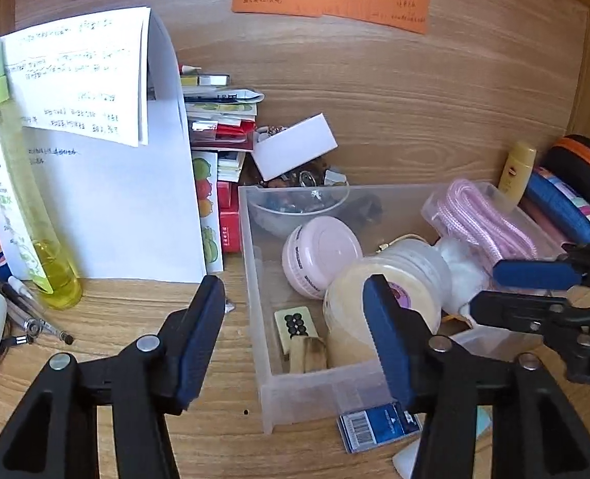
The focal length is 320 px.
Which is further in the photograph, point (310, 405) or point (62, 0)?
point (62, 0)

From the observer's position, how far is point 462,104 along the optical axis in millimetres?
327

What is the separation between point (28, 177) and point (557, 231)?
555 mm

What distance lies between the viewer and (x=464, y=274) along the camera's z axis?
0.691 ft

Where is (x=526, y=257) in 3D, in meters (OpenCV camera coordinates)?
(0.181, 0.020, 0.200)

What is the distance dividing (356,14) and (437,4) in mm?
99

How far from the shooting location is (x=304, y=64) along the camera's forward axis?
0.932 ft

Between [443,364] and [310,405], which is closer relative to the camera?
[443,364]

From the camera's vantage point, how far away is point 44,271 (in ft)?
0.620

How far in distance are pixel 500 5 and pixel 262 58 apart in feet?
1.010

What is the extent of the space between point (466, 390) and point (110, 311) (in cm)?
25.4

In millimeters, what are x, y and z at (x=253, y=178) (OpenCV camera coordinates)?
(-36, -53, 274)

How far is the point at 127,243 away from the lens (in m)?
0.234

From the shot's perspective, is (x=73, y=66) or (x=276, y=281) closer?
(x=73, y=66)

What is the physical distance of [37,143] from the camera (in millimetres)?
174

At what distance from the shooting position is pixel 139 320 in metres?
0.223

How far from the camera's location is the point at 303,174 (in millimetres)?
282
